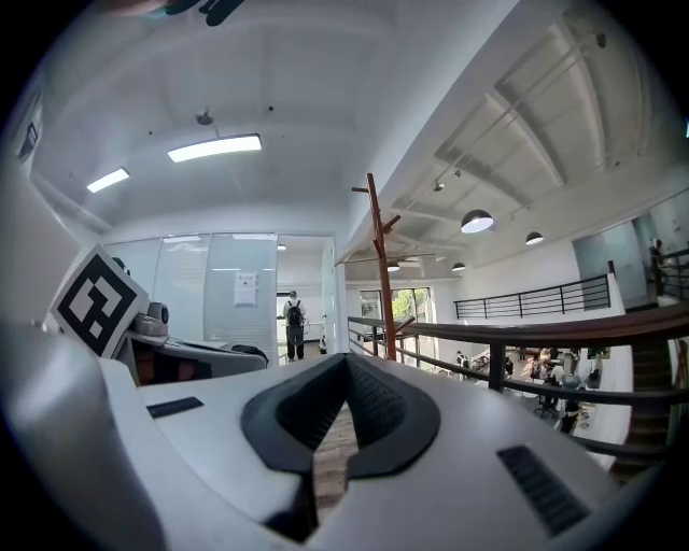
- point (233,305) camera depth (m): 2.15
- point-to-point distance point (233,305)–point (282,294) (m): 1.94
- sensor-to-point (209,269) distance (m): 2.15
